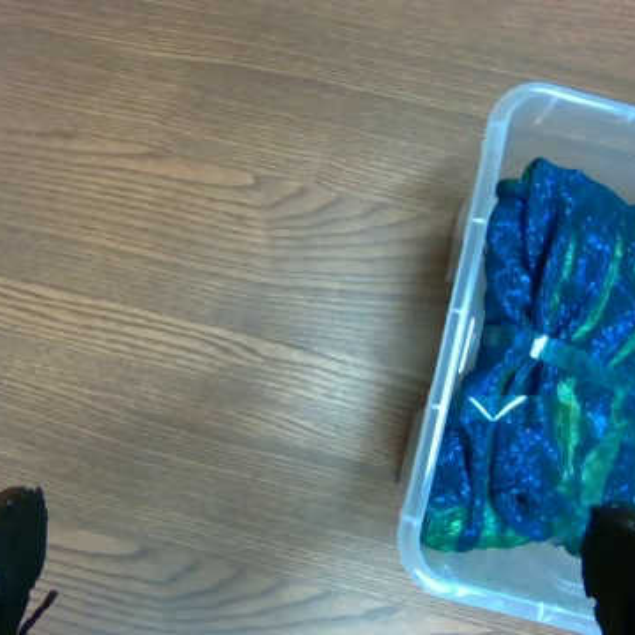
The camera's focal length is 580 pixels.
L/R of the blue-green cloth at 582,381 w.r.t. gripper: right
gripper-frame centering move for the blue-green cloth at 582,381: 0.139 metres to the right, 0.090 metres down
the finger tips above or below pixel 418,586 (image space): above
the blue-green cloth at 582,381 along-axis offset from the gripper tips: 0.186 metres
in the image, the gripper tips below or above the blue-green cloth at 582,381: below
